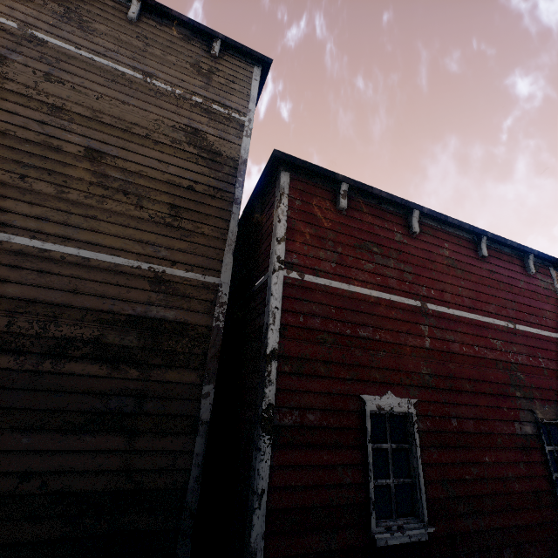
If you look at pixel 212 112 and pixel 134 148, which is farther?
pixel 212 112

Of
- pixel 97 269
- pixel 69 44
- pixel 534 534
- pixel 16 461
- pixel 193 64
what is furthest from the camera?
pixel 193 64

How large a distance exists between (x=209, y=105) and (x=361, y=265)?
4.76m

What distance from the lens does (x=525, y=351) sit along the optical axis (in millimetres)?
5957

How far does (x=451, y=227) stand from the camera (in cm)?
643

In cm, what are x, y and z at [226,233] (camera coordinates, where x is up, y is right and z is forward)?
(85, -98, 520)

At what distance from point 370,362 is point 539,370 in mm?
4476

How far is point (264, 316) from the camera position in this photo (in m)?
4.21

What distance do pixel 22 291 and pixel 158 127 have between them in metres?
3.69

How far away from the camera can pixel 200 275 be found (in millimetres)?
4723

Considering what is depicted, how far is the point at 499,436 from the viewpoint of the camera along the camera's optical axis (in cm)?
488

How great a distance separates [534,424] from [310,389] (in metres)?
4.83

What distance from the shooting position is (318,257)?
466cm

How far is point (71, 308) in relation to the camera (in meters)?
3.87

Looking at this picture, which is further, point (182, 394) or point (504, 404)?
point (504, 404)

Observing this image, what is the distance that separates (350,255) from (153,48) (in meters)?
6.17

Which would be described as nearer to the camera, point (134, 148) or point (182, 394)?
point (182, 394)

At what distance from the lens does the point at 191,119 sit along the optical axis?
5793 millimetres

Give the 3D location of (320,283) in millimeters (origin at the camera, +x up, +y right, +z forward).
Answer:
(-77, 669, 4508)

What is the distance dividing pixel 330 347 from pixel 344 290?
1.01 metres

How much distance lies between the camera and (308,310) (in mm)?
4238

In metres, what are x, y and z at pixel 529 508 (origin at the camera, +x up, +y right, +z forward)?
(-3.79, 4.13, 4.60)

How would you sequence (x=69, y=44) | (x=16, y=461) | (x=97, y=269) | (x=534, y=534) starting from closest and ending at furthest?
(x=16, y=461)
(x=97, y=269)
(x=534, y=534)
(x=69, y=44)
